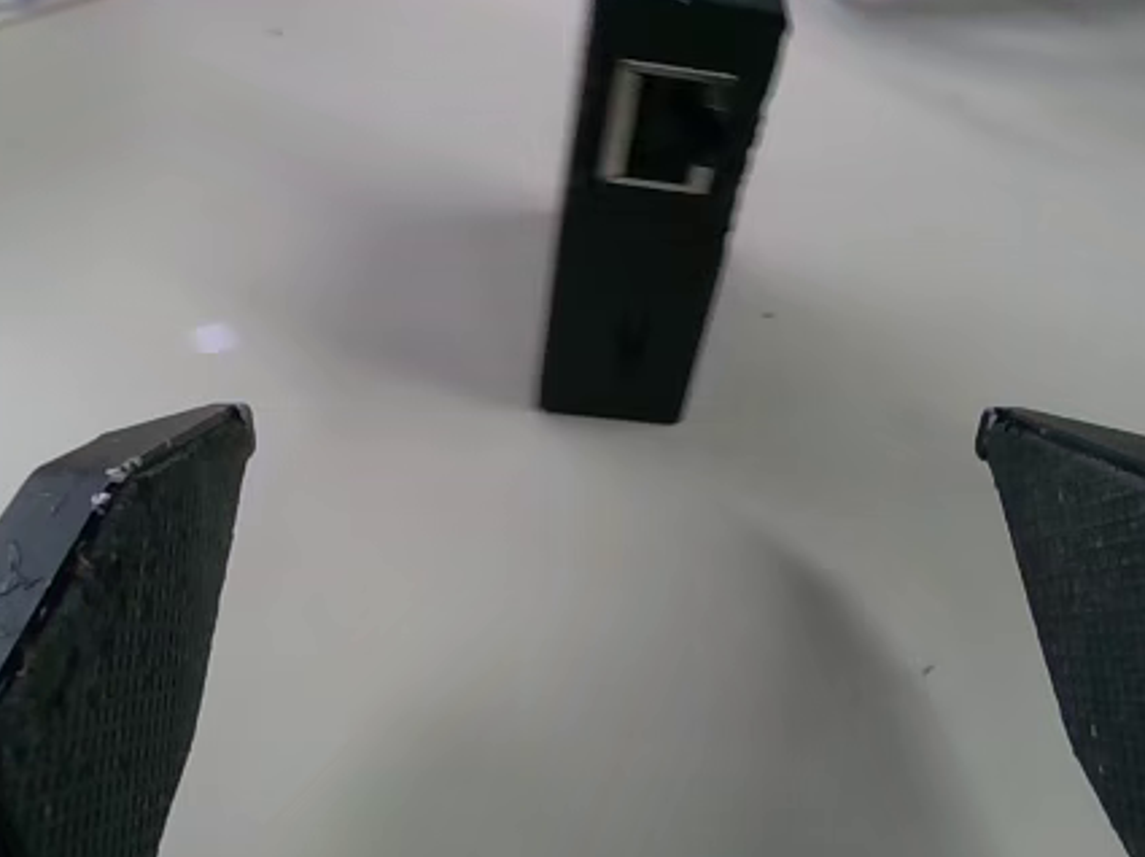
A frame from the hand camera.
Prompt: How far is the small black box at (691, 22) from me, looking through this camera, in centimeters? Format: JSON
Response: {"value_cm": 10.7}

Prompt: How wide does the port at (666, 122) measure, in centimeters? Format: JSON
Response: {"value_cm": 1.3}

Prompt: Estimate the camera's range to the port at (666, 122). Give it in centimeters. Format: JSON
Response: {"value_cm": 11.5}

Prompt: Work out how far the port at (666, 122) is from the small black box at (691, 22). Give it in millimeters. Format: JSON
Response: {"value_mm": 12}

